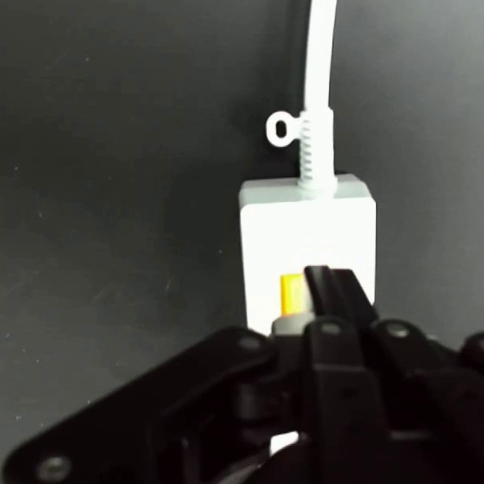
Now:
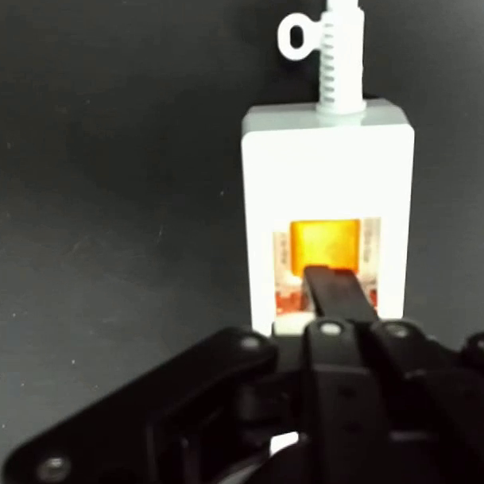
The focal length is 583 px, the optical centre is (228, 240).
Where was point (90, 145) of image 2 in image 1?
[109, 214]
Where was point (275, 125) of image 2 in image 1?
[266, 197]
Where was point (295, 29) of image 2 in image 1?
[279, 123]
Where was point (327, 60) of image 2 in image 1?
[305, 148]
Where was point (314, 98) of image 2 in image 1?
[295, 175]
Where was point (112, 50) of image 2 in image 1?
[130, 137]
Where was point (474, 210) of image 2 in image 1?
[428, 262]
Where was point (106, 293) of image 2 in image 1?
[119, 339]
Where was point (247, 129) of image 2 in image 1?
[243, 199]
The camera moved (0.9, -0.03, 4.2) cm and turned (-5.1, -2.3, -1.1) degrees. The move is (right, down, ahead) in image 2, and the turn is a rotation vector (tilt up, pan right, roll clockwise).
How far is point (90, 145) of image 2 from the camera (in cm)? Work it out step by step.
Match in image 1: (109, 214)
Lens distortion: small
Without the rotation = (109, 214) rotated by (5.1, 2.3, 1.1) degrees = (133, 160)
Disparity in x = 133 - 90 = 43 px
Pixels from centre = 133 - 228 = -95 px
Depth = (focal length * move right - pixels from centre * move ahead) / disparity = (583 * 0.9 - (-95) * 4.2) / 43 = (524.7 - (-399)) / 43 = 923.7 / 43 = 21.5 cm
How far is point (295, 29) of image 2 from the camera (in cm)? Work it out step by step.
Match in image 1: (279, 123)
Lens distortion: small
Without the rotation = (279, 123) rotated by (5.1, 2.3, 1.1) degrees = (307, 68)
Disparity in y = 68 - 29 = 39 px
Pixels from centre = 68 - 240 = -172 px
Depth = (focal length * move down - pixels from centre * move ahead) / disparity = (583 * (-0.03) - (-172) * 4.2) / 39 = (-17.49 - (-722.4)) / 39 = 704.91 / 39 = 18.1 cm
